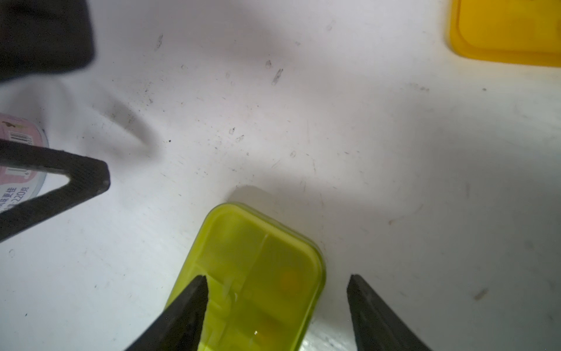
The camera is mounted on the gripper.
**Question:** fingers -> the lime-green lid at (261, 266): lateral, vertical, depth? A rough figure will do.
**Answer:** Left 9 millimetres; up 3 millimetres; forward 8 millimetres.

